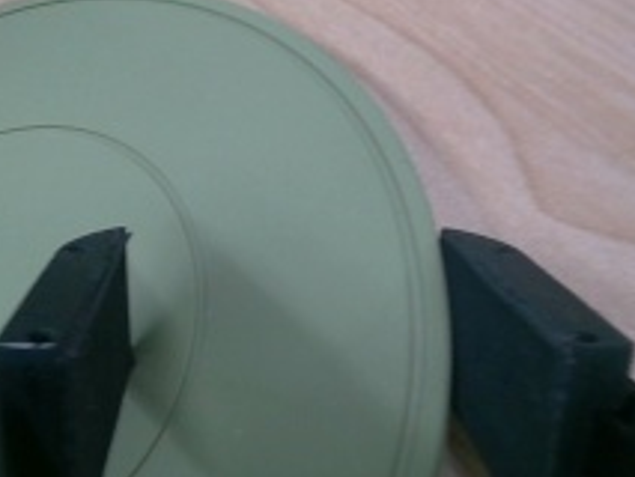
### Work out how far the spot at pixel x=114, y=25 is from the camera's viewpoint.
5.1 in.

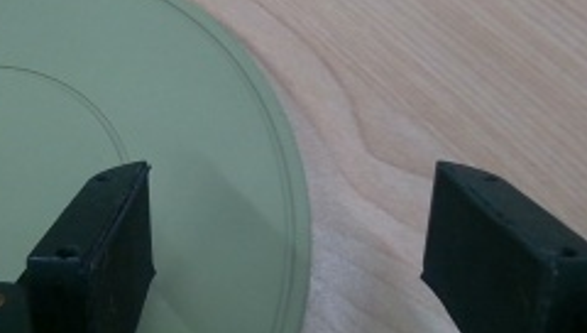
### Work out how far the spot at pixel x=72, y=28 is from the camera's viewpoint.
5.6 in.

